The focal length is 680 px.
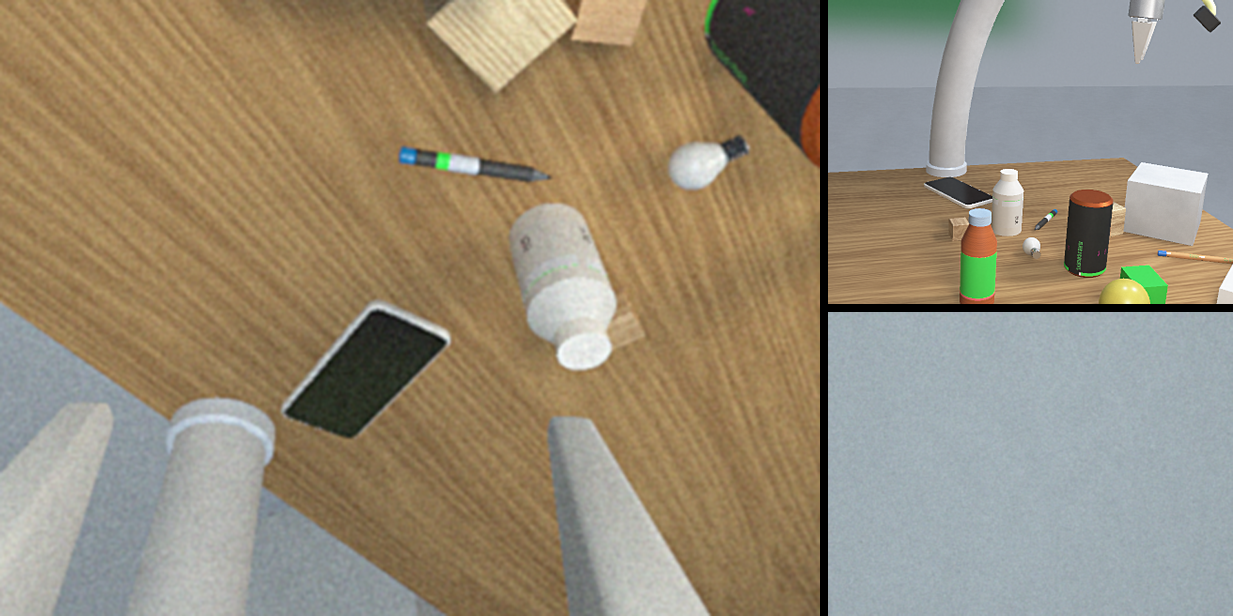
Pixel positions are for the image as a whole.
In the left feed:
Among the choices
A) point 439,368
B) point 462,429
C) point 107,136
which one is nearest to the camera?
point 107,136

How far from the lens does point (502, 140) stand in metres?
0.42

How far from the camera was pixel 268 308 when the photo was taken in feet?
1.66

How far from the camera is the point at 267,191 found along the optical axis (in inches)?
17.17

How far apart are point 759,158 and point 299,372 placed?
1.204ft

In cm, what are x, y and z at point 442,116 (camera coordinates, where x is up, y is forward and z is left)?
(11.5, 40.4, -1.9)

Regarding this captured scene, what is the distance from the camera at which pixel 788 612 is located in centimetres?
91.7

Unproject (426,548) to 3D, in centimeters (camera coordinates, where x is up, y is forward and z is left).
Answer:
(-26.3, 76.2, -1.8)

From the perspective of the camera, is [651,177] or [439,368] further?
[439,368]

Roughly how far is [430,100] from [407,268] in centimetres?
13.0

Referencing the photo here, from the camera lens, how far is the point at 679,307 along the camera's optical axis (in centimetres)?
52.2

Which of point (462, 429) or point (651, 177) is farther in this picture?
point (462, 429)

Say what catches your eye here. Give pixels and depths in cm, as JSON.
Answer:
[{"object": "cube", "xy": [499, 17], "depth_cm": 31.5}, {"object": "bottle", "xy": [563, 284], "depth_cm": 39.7}, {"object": "pen", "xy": [471, 164], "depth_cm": 41.7}, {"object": "bulb", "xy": [703, 159], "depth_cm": 40.4}]

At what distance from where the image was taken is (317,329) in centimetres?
52.3

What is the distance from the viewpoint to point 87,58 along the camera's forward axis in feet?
1.22

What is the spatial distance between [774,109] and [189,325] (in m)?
0.40

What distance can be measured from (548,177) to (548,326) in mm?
97

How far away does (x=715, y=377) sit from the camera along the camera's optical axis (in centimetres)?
58.2
